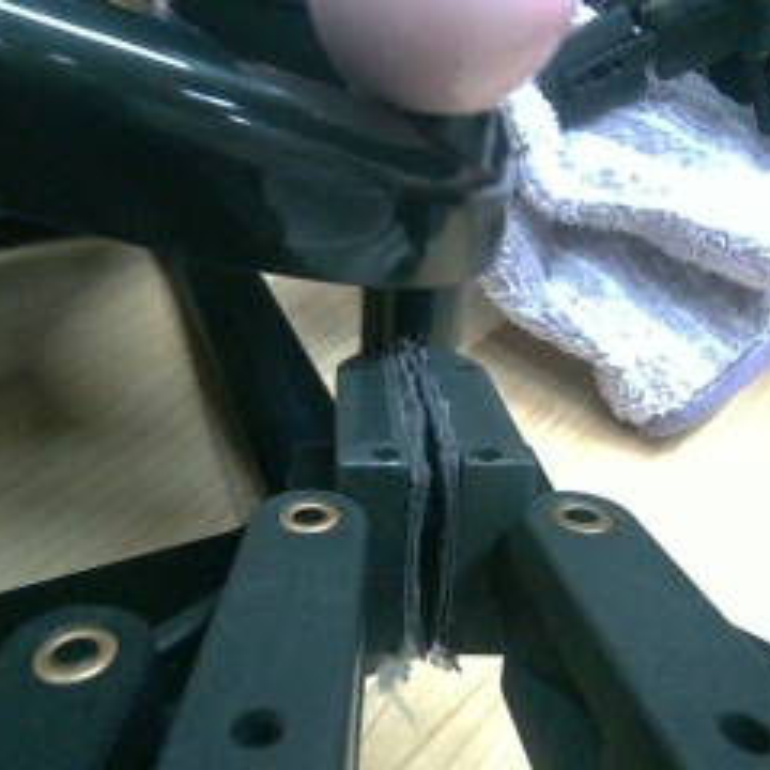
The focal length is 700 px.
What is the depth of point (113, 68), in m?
0.072
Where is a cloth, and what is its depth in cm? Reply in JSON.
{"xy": [678, 242], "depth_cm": 17.9}
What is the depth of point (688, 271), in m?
0.198
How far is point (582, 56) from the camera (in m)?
0.191
